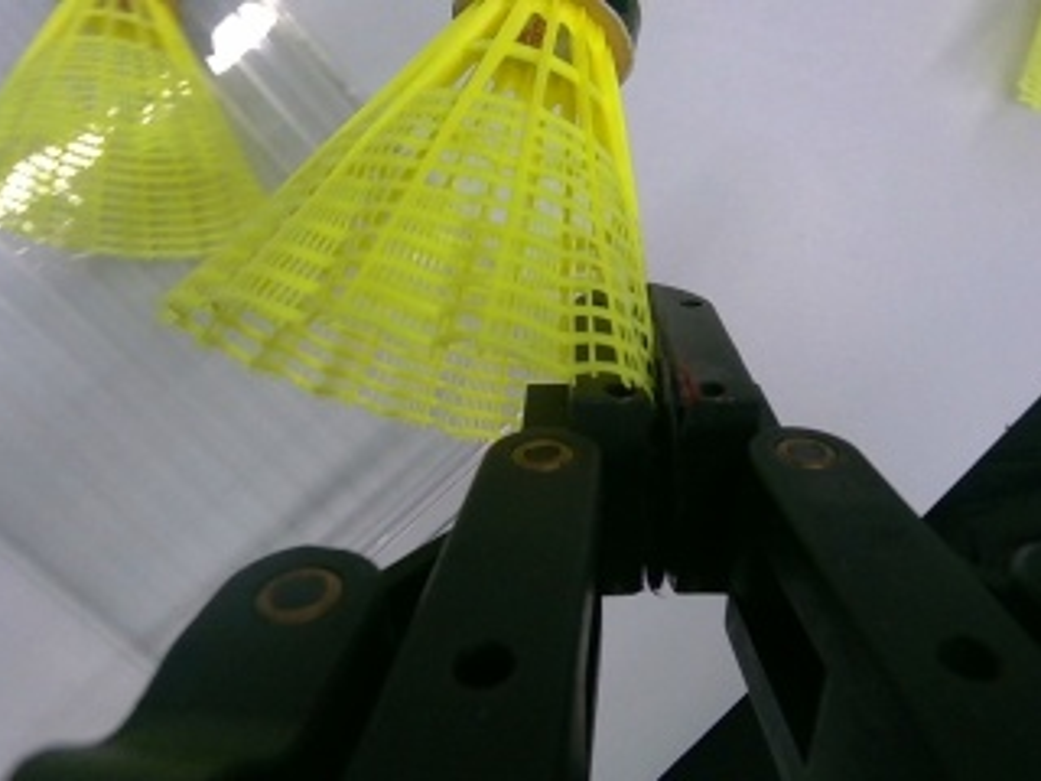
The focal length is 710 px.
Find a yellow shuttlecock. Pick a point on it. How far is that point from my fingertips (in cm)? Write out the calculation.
Where the fingertips would meet: at (630, 360), depth ~ 10.8 cm
Yellow shuttlecock: at (99, 164), depth ~ 18.5 cm
Forward = object depth - fingertip depth = 18.5 - 10.8 = 7.7 cm
Right of the fingertips ~ -13.7 cm
Down from the fingertips ~ -5.5 cm
Distance = sqrt(forward**2 + right**2 + down**2) = sqrt(7.7**2 + (-13.7)**2 + (-5.5)**2) = 16.7 cm
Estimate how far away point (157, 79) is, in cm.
18.7
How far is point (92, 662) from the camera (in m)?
0.210
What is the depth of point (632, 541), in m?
0.087
